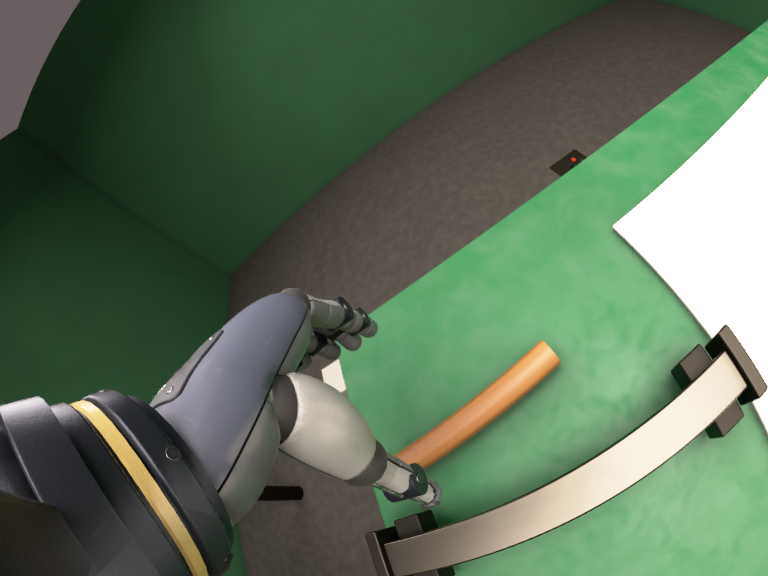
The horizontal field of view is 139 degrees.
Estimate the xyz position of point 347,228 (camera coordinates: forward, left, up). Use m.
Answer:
(1.866, 0.218, 0.356)

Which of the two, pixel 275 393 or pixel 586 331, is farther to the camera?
pixel 586 331

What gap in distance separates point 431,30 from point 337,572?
118.38 inches

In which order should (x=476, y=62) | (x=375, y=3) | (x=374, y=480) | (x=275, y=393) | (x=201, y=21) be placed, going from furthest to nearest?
(x=476, y=62)
(x=375, y=3)
(x=201, y=21)
(x=374, y=480)
(x=275, y=393)

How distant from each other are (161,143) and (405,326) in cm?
226.1

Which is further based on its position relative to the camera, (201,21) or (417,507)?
(201,21)

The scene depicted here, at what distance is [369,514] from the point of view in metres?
0.97

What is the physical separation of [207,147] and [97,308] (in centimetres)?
127.2

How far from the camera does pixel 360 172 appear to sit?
210.9 cm

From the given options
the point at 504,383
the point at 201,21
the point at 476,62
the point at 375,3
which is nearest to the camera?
the point at 504,383

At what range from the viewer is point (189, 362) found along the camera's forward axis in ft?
0.29

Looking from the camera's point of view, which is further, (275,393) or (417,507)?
(417,507)

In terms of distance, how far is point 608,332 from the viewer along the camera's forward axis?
22.8 cm

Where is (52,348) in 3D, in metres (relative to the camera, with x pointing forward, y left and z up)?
(0.932, 1.646, -0.300)

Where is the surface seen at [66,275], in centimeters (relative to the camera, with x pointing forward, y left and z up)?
(117.3, 183.3, 7.2)

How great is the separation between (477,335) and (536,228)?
13.6 centimetres

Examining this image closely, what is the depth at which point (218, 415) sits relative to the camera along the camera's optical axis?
2.68 inches

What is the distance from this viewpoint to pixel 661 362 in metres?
0.19

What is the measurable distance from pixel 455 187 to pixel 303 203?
131.9 centimetres

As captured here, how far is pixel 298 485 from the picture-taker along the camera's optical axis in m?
1.21

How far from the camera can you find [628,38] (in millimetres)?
1220

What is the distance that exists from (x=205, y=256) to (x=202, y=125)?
44.57 inches

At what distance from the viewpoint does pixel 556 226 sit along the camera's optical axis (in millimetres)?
304
